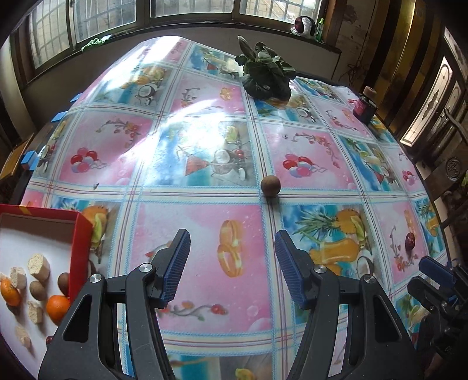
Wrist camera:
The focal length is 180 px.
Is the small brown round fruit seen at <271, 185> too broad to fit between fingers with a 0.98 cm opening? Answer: yes
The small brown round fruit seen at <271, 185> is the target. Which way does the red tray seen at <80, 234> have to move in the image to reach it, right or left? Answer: right
